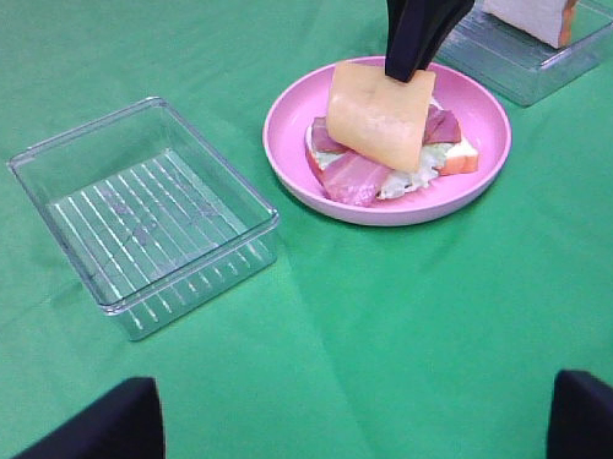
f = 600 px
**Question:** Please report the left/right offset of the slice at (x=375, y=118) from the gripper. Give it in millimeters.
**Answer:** Lining my fingers up with the slice at (x=375, y=118) takes a sideways move of 23 millimeters to the right.

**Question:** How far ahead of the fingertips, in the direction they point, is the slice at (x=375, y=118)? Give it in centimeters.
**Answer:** The remaining forward travel before the fingers are even with the slice at (x=375, y=118) is 37 centimeters.

